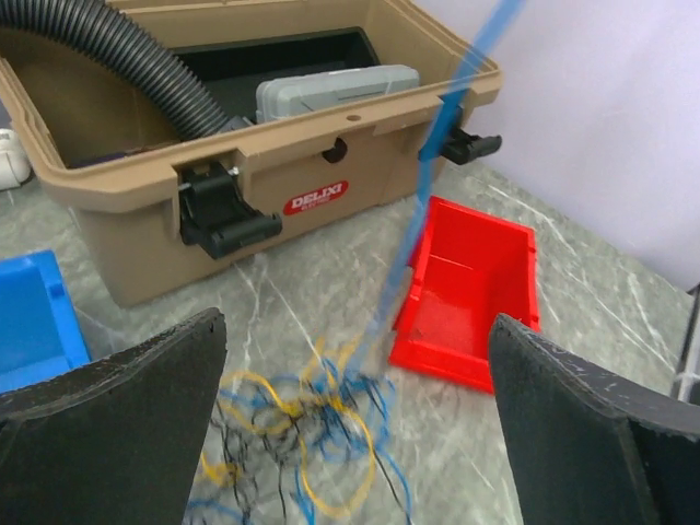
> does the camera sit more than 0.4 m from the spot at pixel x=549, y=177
Yes
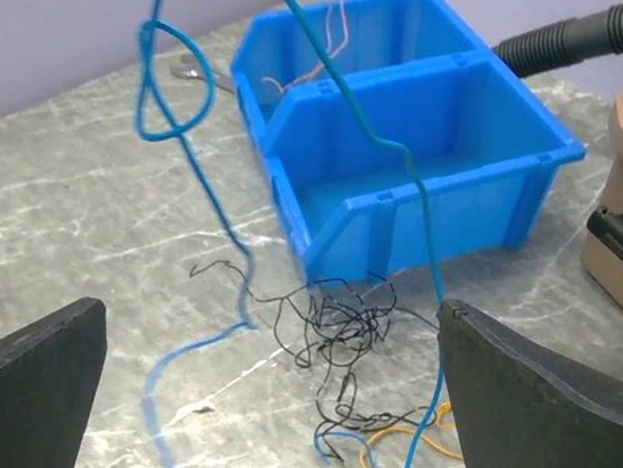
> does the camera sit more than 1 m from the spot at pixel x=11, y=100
No
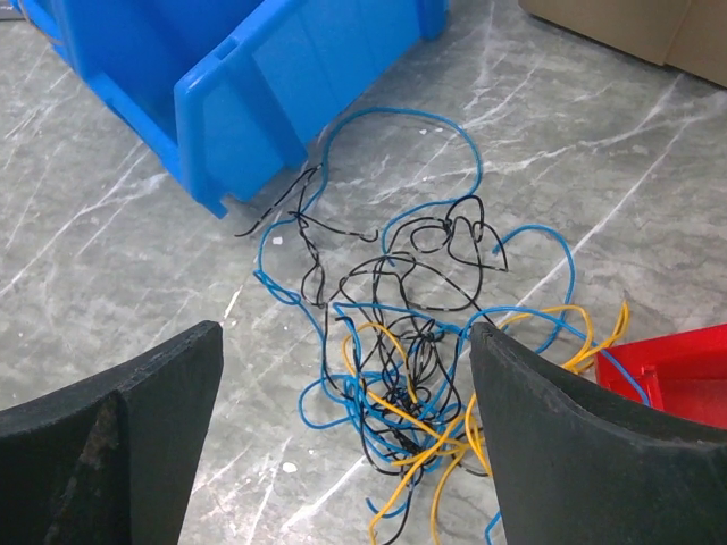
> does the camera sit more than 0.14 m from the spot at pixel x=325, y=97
Yes
